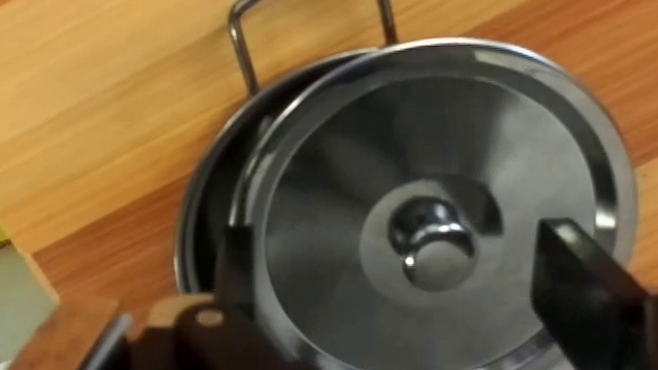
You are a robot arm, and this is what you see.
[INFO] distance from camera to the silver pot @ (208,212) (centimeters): 18.1
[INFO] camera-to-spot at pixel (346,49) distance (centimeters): 19.9
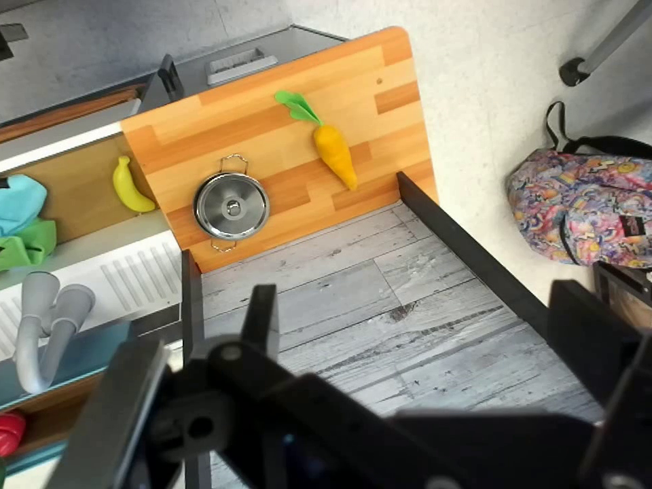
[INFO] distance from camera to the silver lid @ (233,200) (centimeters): 66.2
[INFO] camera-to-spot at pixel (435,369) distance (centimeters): 46.7
